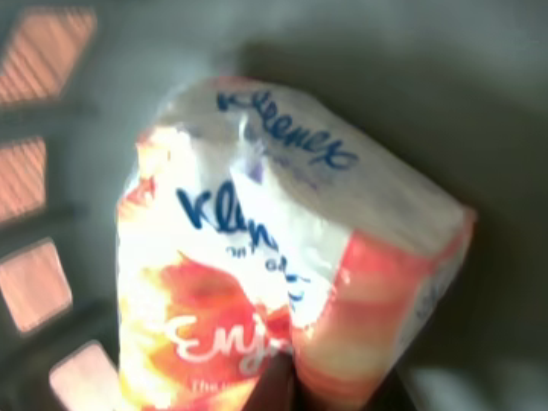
* **measured distance the point at (x=489, y=391) to the point at (x=81, y=6) (mm):** 97
* **the point at (x=489, y=391) distance from viewpoint (mm):** 92
* **viewer distance to the point at (x=114, y=192) (mm):** 110
* **Euclidean distance the point at (x=229, y=346) to the point at (x=81, y=195) (mm):** 52
* **camera proximity the point at (x=229, y=346) vs the point at (x=81, y=195):** point at (x=229, y=346)
* **camera range to the point at (x=81, y=6) (mm):** 74
* **the point at (x=544, y=204) camera range (mm):** 73
